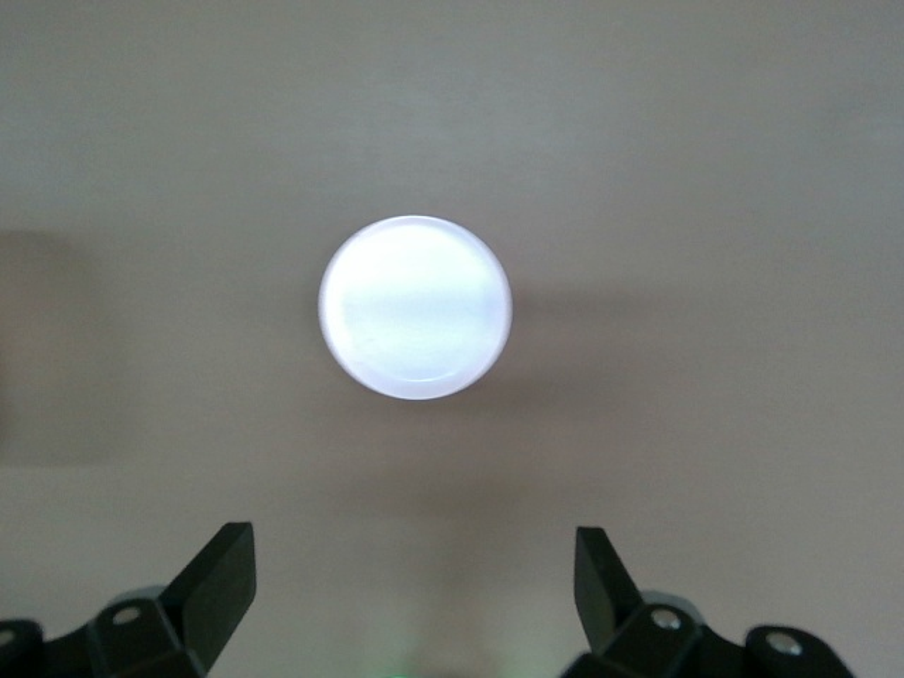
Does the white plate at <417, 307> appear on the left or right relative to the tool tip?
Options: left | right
left
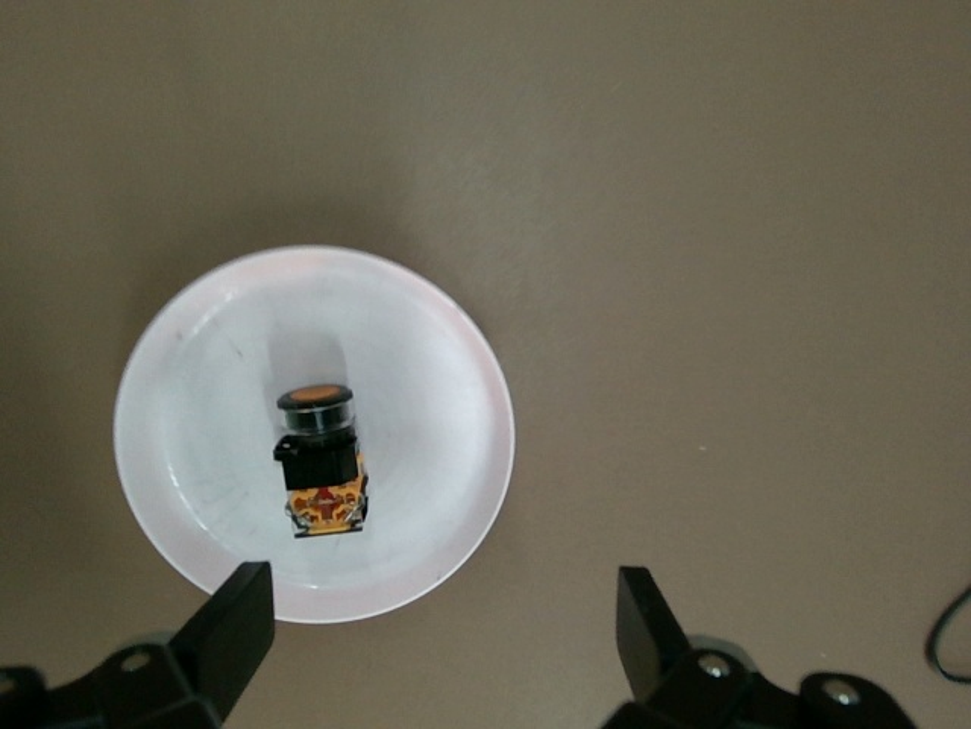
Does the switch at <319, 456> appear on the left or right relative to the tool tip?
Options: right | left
left
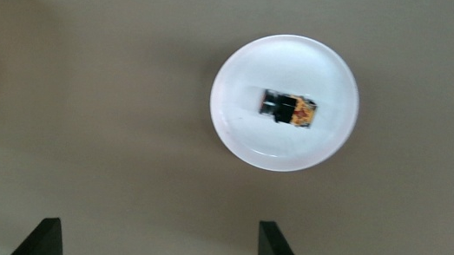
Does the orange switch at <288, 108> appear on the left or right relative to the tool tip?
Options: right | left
right
